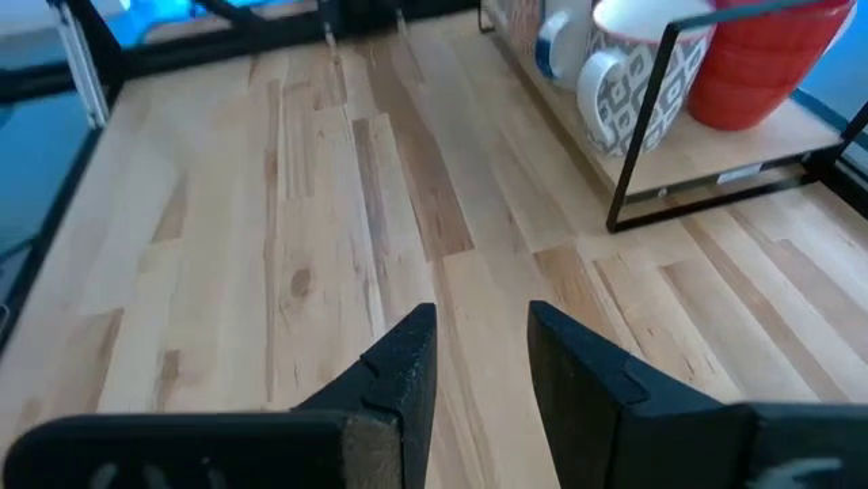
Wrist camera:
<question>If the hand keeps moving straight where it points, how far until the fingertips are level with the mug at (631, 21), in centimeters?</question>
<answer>Estimated 25.0 centimeters.</answer>
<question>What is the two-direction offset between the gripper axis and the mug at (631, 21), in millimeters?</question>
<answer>Move the gripper 123 millimeters to the right and 95 millimeters up.</answer>
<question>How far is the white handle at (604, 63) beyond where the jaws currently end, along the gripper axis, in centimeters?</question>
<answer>That'd be 22.4 centimeters.</answer>
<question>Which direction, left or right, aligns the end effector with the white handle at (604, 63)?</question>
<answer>Right, judging by the image.</answer>
